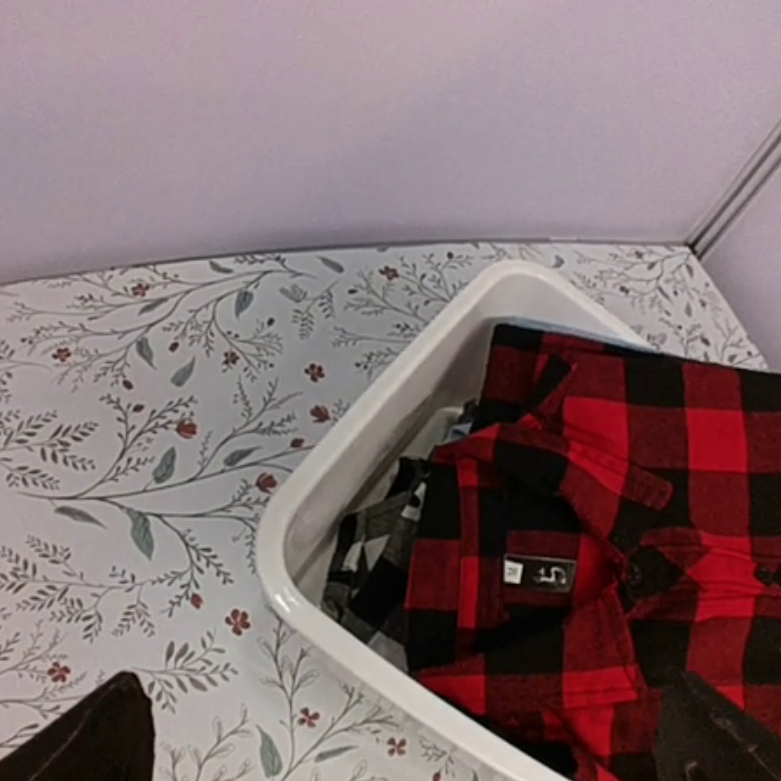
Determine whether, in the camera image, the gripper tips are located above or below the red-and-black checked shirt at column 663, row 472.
Below
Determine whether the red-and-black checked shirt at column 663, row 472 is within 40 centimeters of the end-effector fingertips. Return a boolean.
True
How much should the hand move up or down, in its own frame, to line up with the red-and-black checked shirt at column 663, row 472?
7.7 centimeters down
